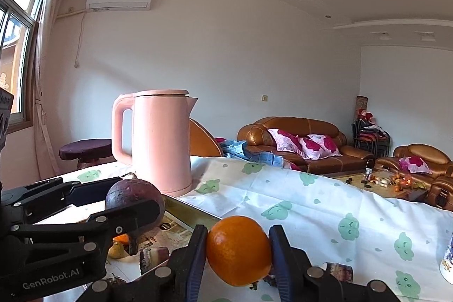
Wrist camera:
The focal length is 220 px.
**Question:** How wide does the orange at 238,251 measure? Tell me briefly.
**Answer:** roughly 1.3 in

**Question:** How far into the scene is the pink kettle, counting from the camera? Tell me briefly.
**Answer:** Around 16.9 in.

